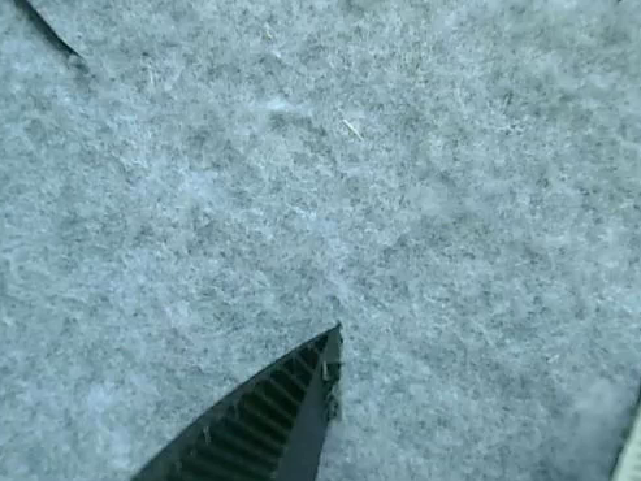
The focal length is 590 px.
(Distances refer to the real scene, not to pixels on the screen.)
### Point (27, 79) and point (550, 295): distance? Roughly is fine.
About 13cm.

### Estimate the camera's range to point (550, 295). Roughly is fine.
13cm or so.

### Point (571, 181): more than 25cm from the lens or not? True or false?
False

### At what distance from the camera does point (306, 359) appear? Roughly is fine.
The camera is 12cm from point (306, 359).

